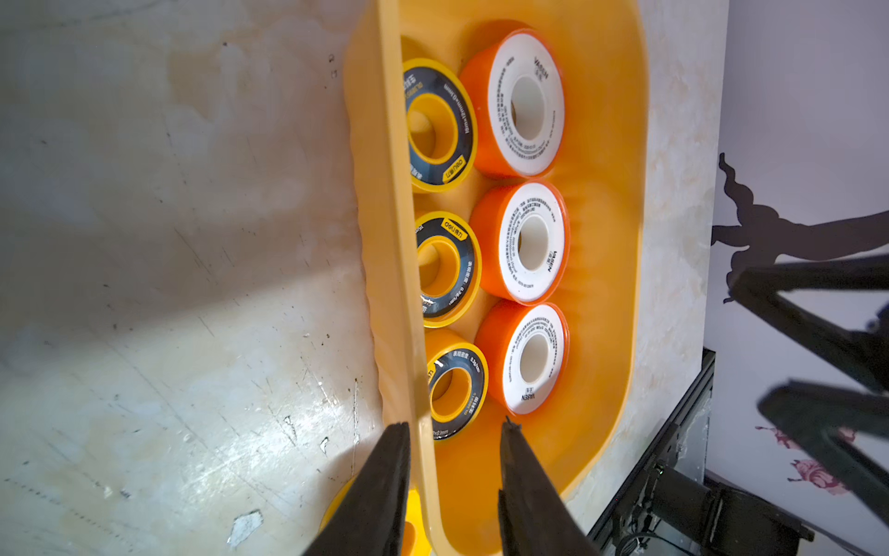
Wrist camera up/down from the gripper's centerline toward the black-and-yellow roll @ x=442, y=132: Up
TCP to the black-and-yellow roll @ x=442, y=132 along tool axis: 0.099 m
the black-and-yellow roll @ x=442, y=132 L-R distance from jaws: Left: 0.002 m
